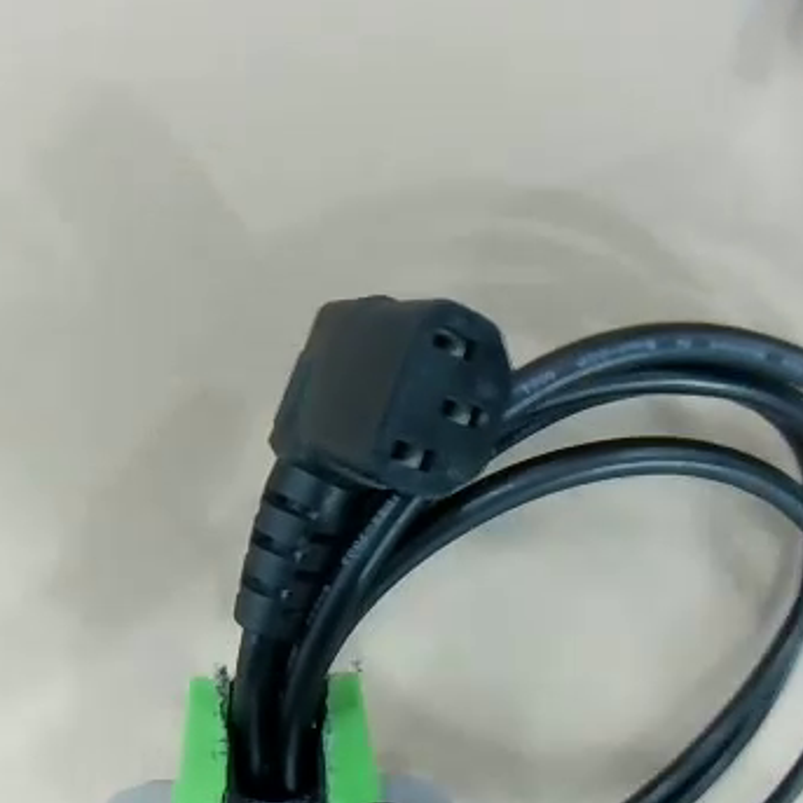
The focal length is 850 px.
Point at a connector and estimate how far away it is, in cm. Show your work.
Position in the image: (401, 385)
Edges: (372, 487), (418, 300)
Size in pixels = √((418 - 372)² + (487 - 300)²) = 193 px
Real size ≈ 2.4 cm
Distance = focal length · real size / size in pixels = 850 · 2.4 / 193 = 10.6 cm
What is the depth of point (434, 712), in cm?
20.0
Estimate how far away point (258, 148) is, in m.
0.147
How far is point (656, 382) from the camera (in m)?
0.137
